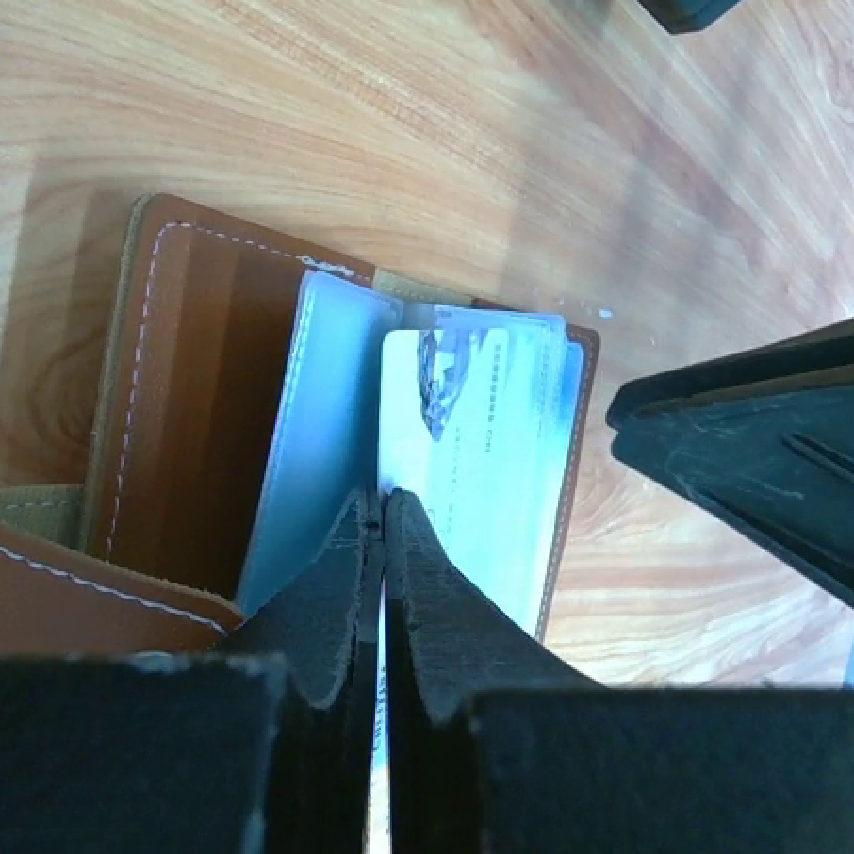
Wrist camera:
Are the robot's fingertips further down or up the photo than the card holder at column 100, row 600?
Up.
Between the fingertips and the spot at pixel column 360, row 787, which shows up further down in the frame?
The spot at pixel column 360, row 787.
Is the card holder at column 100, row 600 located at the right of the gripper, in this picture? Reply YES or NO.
NO.
